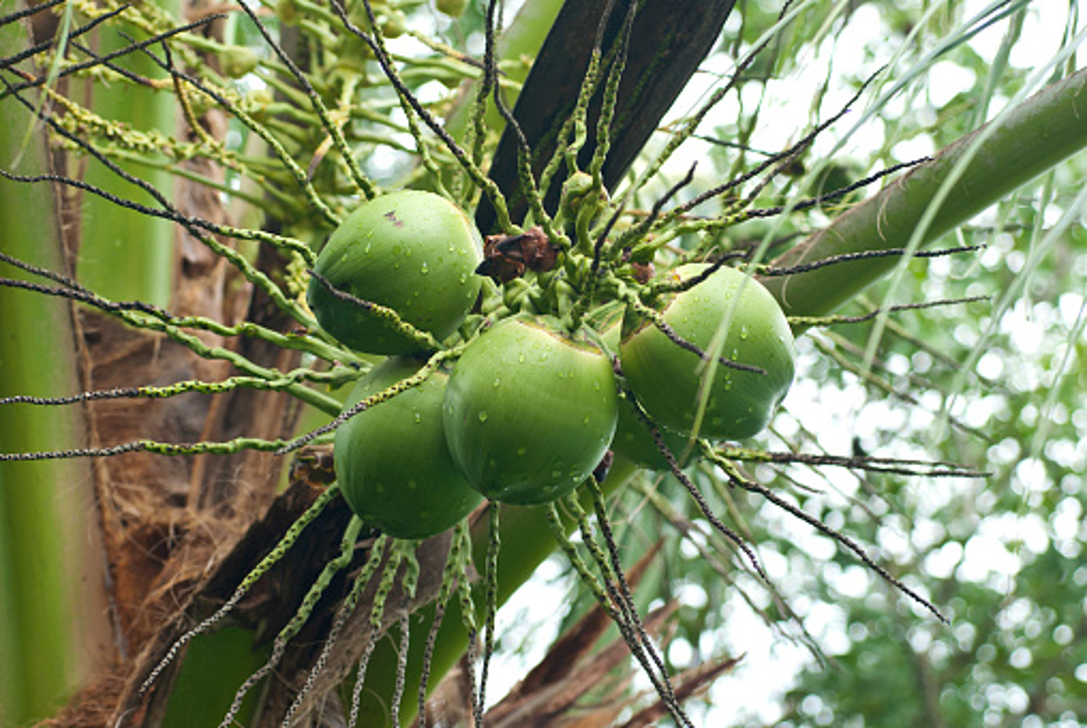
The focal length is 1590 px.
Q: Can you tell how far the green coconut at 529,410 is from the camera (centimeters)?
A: 162.6 centimeters
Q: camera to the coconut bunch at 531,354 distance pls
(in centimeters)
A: 163.9 centimeters
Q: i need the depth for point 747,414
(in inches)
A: 66.8 inches
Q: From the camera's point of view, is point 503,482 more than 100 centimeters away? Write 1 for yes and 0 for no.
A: 1
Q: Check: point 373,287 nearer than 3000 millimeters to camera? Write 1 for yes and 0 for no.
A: 1
